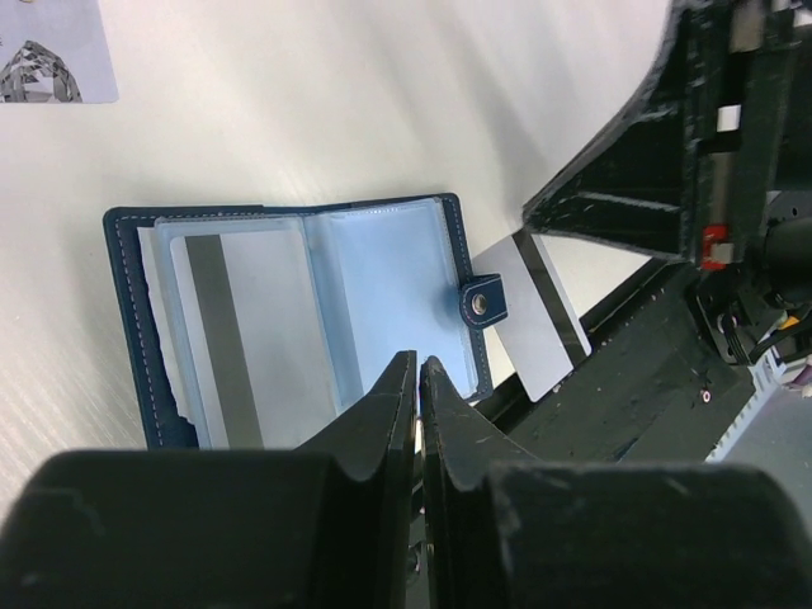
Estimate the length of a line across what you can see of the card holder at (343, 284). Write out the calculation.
Real size ≈ 15.8 cm
Edge pixels: (125, 331), (506, 314)
Size in the image = √((506 - 125)² + (331 - 314)²) = 381 px
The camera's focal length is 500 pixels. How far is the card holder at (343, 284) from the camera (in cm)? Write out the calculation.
Depth = focal length · real size / size in the image = 500 · 15.8 / 381 = 20.7 cm
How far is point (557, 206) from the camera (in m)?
0.238
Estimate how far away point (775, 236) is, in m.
0.350
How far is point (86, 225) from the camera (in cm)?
17.7
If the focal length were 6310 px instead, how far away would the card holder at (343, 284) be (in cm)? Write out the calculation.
Depth = focal length · real size / size in the image = 6310 · 15.8 / 381 = 261.7 cm
